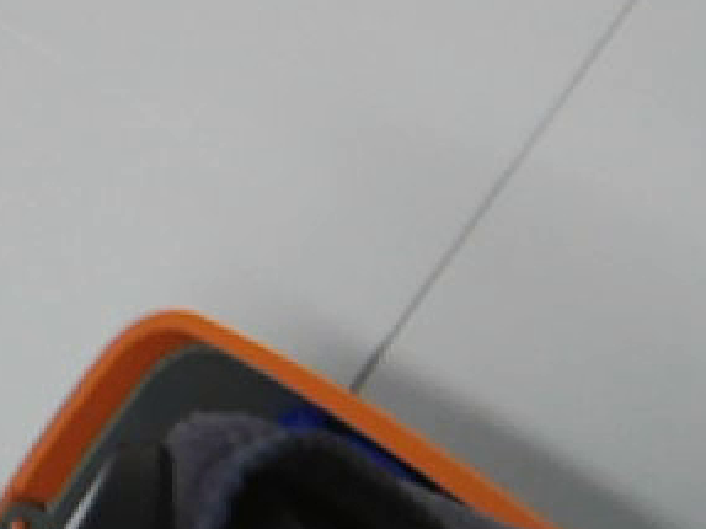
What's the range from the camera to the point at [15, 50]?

100.5cm.

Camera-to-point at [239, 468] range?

11.0cm.

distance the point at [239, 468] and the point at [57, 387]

75.4cm.

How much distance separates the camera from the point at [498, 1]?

75.8cm.

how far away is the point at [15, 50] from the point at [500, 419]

56.6cm.

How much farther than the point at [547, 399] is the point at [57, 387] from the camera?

18.5cm.

